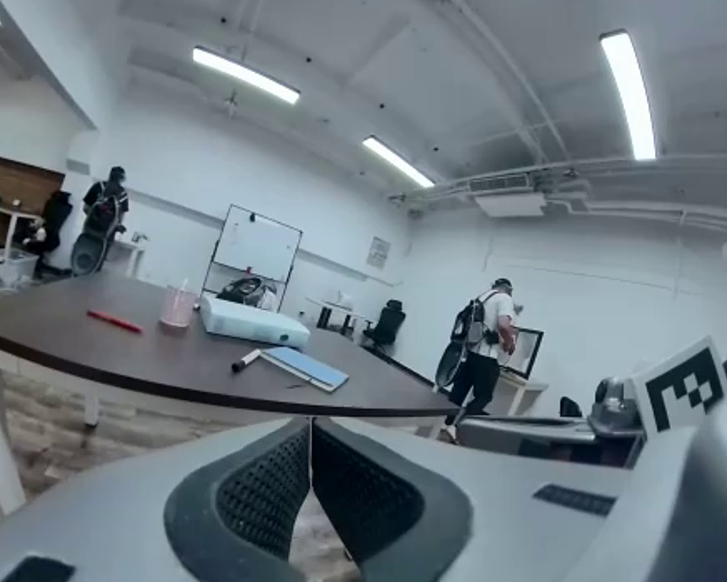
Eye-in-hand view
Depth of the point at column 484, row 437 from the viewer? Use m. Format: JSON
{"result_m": 0.17}
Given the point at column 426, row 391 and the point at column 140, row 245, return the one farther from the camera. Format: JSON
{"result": "point at column 140, row 245"}
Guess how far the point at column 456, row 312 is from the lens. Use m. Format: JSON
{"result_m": 4.12}
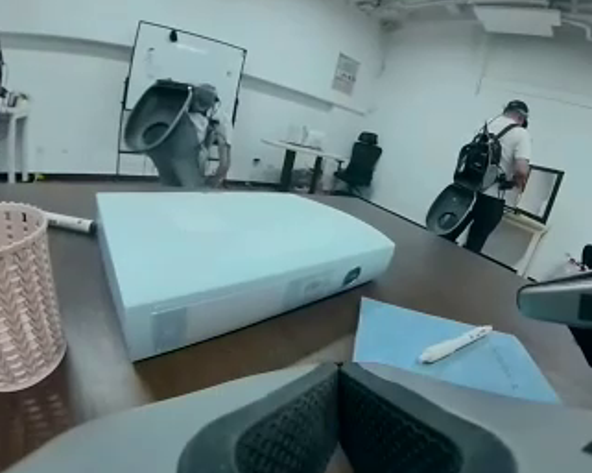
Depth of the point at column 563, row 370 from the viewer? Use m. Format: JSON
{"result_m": 0.23}
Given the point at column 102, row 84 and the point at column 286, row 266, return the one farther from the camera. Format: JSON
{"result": "point at column 102, row 84"}
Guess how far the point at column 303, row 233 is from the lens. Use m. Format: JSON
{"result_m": 0.32}
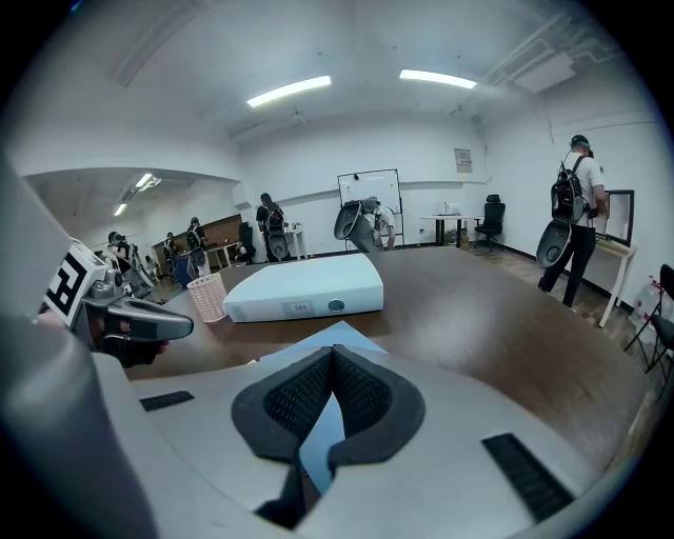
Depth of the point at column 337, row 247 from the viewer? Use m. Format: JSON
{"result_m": 3.55}
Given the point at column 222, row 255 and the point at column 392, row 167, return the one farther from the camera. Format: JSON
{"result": "point at column 222, row 255"}
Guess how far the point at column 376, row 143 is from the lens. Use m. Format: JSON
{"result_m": 2.70}
